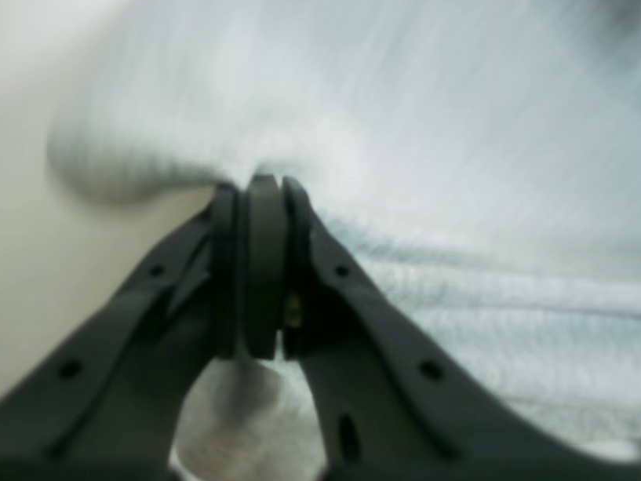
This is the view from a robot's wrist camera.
Are the camera and the spot at (343, 344) separated by more than 6.4 inches? No
How far does the spot at (11, 280) lie from the point of view of this shot? (Unit: inches) About 8.3 inches
Depth estimate for the spot at (336, 261), please. (Unit: inches) About 3.6 inches
Depth to the spot at (50, 300), please. (Unit: inches) About 8.5 inches
Please give distance of the spot at (141, 226) from the spot at (50, 300). (Unit: inches) About 2.5 inches
